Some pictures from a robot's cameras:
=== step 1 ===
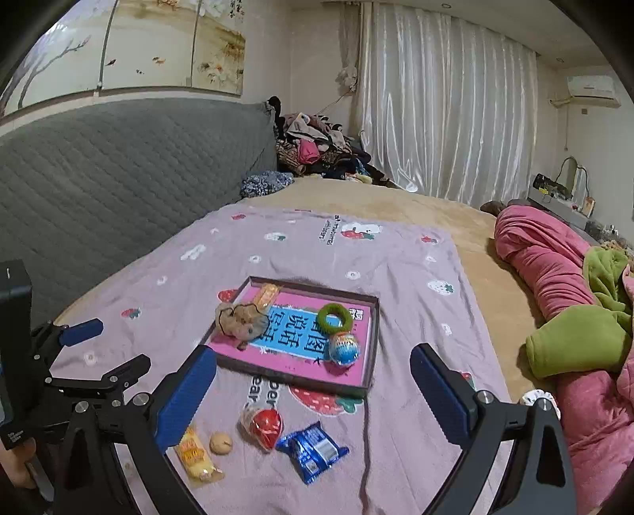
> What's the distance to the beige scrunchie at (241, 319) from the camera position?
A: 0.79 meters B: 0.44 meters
B
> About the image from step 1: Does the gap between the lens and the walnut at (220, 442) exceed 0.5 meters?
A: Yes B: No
B
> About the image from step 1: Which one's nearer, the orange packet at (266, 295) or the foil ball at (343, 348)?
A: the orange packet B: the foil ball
B
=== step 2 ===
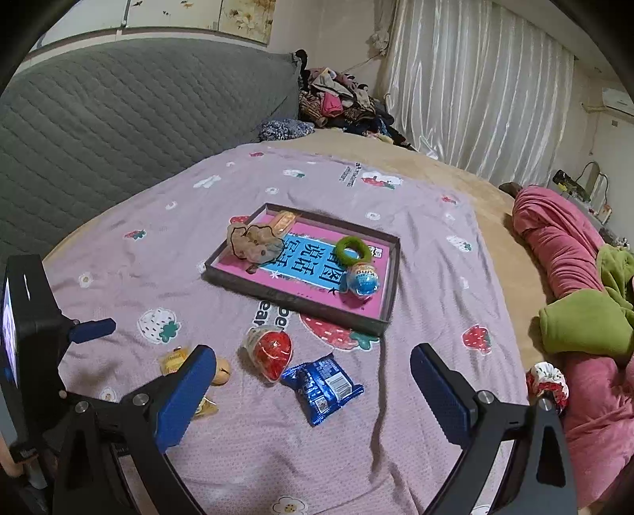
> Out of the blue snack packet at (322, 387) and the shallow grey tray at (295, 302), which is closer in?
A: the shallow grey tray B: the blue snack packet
B
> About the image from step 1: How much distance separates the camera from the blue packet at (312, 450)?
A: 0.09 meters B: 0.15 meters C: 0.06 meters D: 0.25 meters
D
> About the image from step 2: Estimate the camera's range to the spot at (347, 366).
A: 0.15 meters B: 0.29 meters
B
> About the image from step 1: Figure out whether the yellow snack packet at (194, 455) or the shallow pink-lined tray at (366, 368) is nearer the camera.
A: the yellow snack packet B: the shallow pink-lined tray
A
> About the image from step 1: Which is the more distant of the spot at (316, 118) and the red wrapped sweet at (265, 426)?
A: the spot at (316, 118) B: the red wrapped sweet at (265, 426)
A
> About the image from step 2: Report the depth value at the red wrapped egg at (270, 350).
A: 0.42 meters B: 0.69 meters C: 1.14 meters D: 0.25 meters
D
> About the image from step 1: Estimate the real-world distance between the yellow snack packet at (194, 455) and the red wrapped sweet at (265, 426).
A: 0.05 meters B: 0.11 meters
B
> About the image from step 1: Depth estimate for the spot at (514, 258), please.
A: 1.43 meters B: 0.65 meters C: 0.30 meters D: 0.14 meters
B
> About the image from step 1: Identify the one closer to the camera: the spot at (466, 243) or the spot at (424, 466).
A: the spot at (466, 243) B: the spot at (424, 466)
B
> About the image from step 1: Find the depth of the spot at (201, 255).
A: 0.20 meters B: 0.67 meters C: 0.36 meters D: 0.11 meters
B
